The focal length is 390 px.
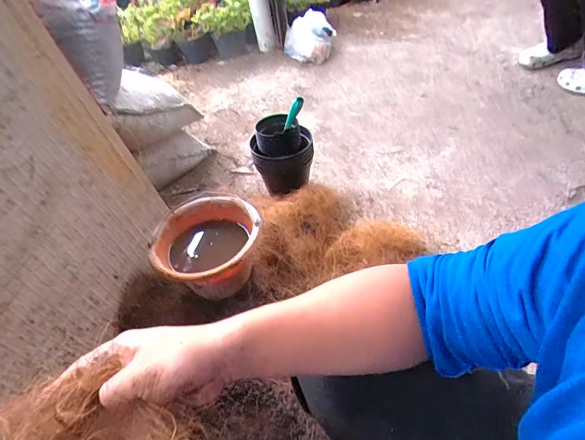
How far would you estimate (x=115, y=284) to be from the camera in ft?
2.899

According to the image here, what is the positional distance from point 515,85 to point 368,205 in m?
0.797

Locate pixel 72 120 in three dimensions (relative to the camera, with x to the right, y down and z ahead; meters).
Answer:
(-0.461, -0.208, 0.809)

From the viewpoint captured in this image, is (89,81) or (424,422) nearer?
(424,422)

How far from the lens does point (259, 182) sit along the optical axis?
1.212m

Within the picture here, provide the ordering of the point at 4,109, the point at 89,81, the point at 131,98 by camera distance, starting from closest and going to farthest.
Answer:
the point at 4,109, the point at 89,81, the point at 131,98

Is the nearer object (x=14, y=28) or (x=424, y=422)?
(x=424, y=422)

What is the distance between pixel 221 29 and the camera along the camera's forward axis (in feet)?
6.184

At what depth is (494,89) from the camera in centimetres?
138.4

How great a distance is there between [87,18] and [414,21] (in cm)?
175.9

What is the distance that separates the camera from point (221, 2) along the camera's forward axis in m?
2.095

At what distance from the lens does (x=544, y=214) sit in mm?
1007

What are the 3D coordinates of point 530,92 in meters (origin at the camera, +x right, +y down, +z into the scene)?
(0.821, -0.439, 1.330)

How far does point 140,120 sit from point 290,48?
1130 mm

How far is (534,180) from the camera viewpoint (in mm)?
1053

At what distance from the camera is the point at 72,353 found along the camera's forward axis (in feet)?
2.513

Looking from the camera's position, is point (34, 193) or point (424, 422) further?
point (34, 193)

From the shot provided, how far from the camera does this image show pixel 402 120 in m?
1.362

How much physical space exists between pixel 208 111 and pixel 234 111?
4.04 inches

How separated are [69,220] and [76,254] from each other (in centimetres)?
7.1

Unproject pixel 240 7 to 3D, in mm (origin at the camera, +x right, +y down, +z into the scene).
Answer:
(-264, -1082, 1969)

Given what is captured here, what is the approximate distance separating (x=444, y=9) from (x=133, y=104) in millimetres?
1942

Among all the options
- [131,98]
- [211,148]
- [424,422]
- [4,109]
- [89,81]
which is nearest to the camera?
[424,422]
